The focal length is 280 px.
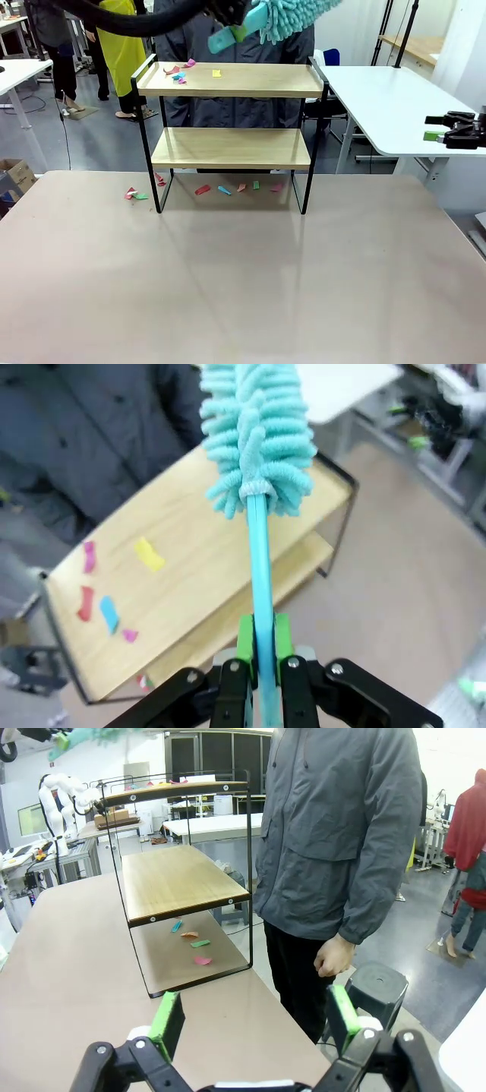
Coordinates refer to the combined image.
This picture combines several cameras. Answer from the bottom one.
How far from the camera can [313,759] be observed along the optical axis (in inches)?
19.37

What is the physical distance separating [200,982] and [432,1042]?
1.34m

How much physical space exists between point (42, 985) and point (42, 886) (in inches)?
82.73

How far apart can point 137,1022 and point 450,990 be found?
6.045ft

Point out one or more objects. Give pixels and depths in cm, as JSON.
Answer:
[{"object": "grey jacket", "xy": [341, 841], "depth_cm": 52.1}, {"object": "shelf", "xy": [182, 880], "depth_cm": 51.7}]

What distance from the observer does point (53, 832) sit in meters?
1.83

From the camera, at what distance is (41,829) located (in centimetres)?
236.4

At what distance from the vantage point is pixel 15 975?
1.585 feet

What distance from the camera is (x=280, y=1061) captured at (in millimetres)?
349

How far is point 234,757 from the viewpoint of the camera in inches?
257.02

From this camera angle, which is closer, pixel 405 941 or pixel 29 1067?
pixel 29 1067

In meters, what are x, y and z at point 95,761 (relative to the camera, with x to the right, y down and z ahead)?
(-3.218, -3.373, 4.620)

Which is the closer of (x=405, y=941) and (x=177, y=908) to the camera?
(x=177, y=908)

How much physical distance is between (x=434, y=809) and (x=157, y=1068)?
4782 millimetres

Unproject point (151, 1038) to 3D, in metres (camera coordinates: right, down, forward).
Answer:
(-0.040, 0.052, 0.105)

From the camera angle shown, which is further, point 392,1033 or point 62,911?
point 392,1033

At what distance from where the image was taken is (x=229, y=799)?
5.05m

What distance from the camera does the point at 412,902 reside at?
2.53 meters
